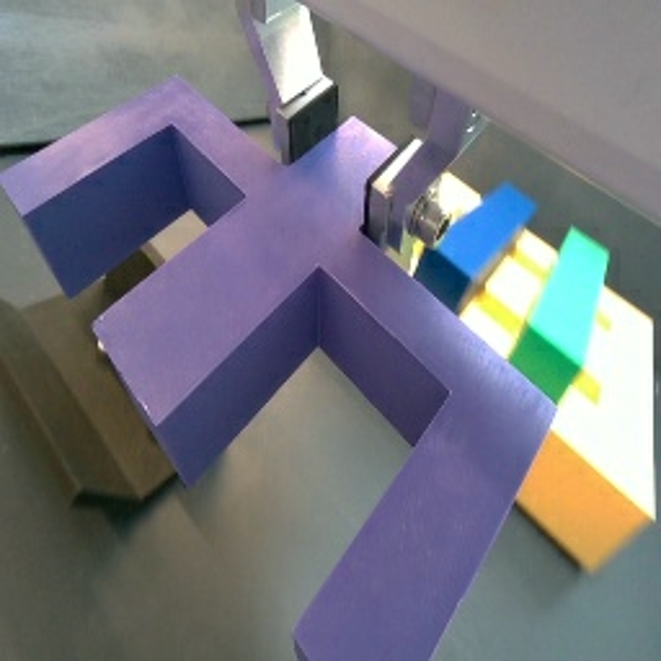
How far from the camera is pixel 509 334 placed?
1.038 feet

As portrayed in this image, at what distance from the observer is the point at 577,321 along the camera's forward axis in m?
0.266

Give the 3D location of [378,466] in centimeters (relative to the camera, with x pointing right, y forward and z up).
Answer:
(3.5, 25.3, -6.4)

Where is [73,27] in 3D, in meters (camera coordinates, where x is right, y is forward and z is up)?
(-0.225, 0.360, 0.205)

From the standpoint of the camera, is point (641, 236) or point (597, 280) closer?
point (597, 280)

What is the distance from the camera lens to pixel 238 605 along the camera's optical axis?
18.1cm

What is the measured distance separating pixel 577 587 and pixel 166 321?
0.269m

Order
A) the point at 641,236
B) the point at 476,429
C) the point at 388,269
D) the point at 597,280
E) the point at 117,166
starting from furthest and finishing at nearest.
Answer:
the point at 641,236
the point at 597,280
the point at 117,166
the point at 388,269
the point at 476,429

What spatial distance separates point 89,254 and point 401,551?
136 millimetres

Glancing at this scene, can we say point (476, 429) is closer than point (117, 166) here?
Yes

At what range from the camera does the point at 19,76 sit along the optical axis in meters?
0.325

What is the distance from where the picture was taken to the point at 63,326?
0.764 ft

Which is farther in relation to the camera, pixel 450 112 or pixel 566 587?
pixel 566 587

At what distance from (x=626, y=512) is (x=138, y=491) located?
26.3 cm

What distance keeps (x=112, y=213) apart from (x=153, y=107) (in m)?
0.035

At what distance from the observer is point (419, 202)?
0.397 ft

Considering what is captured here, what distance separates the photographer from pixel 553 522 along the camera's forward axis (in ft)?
0.832

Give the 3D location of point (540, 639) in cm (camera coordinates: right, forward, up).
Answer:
(11.8, 21.7, -12.6)

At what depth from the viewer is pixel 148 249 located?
22.9 centimetres

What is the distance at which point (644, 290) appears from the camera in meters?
0.441

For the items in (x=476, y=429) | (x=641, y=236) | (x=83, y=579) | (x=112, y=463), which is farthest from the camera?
(x=641, y=236)

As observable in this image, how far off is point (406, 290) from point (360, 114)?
0.517 metres

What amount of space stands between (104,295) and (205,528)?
0.446 feet
